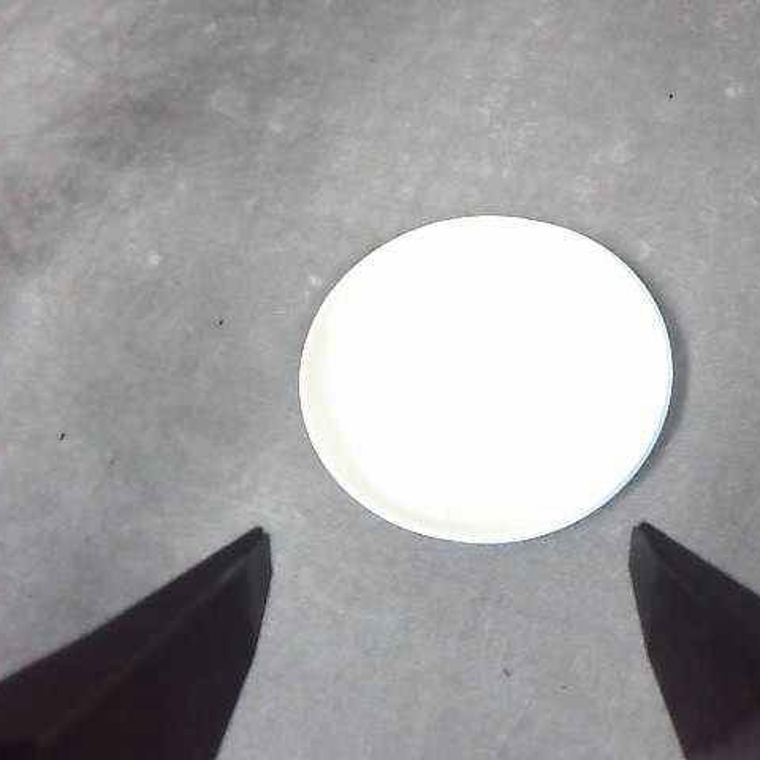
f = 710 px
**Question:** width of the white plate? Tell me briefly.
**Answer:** 21.6 centimetres

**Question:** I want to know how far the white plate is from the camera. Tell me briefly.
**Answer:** I'd say 42.3 centimetres.

